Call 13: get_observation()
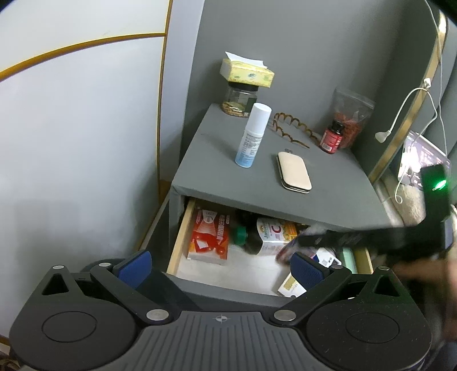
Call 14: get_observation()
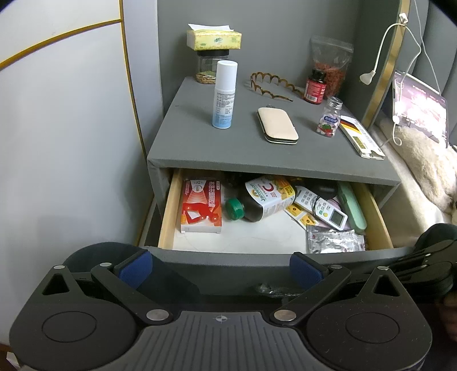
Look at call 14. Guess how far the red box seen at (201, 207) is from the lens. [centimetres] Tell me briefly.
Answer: 40.6cm.
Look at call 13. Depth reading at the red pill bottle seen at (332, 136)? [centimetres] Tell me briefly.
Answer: Somewhere near 51.0cm.
